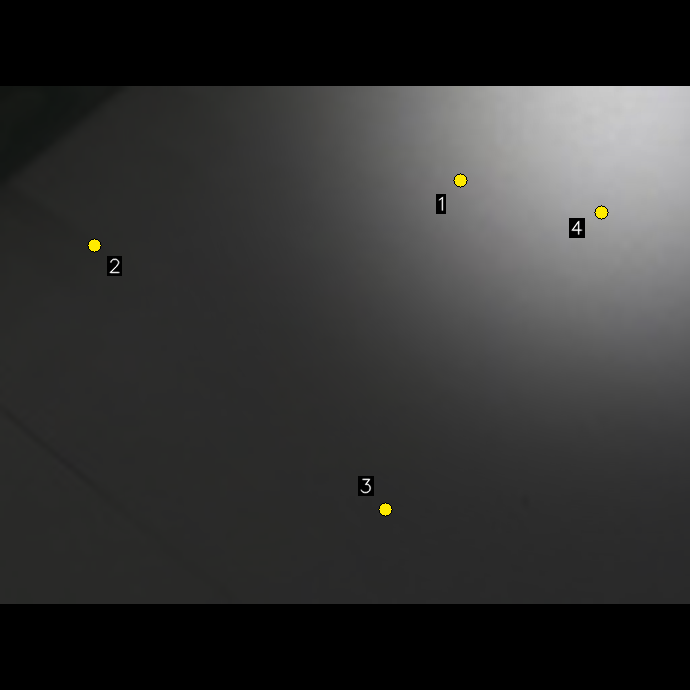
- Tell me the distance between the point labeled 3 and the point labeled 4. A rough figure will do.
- 0.09 m.
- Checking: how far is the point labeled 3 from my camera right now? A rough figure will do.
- 0.22 m.
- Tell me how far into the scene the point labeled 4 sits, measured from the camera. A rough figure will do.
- 0.27 m.
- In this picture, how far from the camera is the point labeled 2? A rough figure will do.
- 0.25 m.
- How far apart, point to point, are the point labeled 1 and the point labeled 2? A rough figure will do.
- 0.08 m.
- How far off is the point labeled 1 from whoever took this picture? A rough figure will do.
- 0.27 m.
